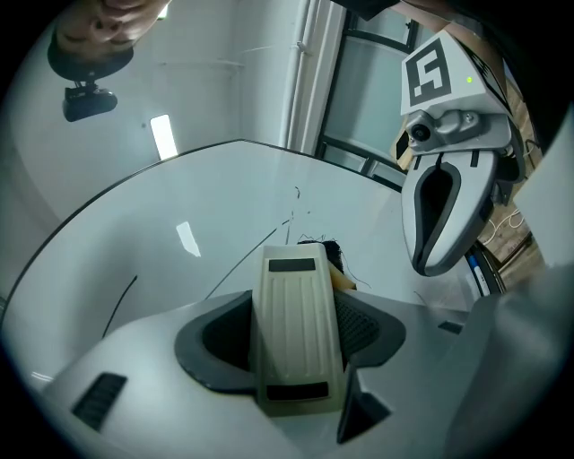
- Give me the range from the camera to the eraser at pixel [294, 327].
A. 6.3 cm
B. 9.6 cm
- A. 6.3 cm
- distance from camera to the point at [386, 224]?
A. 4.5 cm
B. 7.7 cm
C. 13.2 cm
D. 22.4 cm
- D. 22.4 cm
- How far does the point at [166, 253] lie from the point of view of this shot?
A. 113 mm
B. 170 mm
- A. 113 mm
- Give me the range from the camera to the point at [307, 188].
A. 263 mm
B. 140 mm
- A. 263 mm
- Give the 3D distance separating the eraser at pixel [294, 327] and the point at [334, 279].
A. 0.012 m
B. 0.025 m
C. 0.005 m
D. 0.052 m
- D. 0.052 m
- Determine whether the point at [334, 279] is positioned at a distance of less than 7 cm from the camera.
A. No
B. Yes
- A. No
